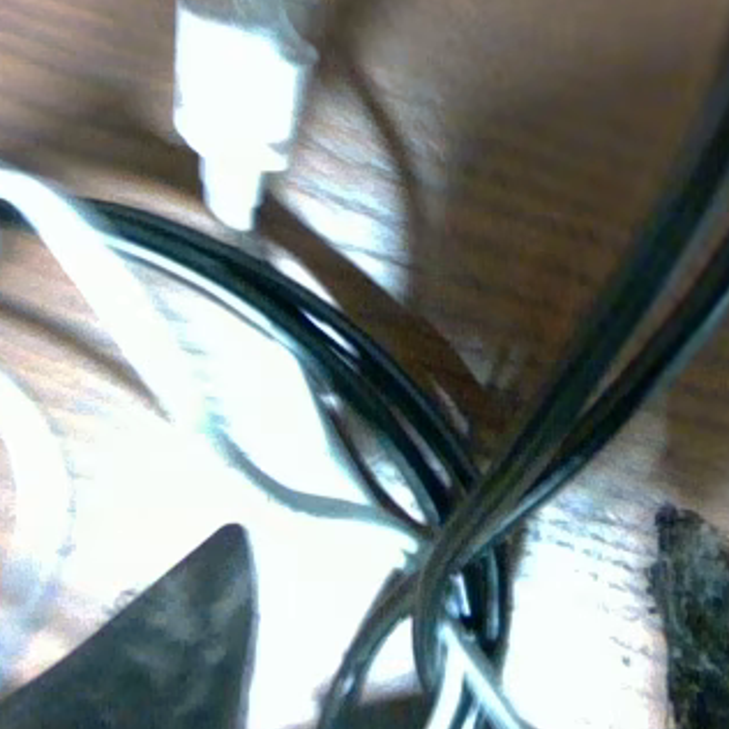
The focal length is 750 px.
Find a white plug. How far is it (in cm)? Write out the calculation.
Position in the image: (243, 47)
Endpoints: (177, 83), (306, 86)
Span in the image = sqrt((306 - 177)^2 + (86 - 83)^2) = 129 px
Real span ≈ 1.8 cm
Distance = focal length * real span / span in the image = 750 * 1.8 / 129 = 10.5 cm
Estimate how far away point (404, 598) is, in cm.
11.6
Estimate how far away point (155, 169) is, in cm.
10.5
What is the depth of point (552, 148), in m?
0.096
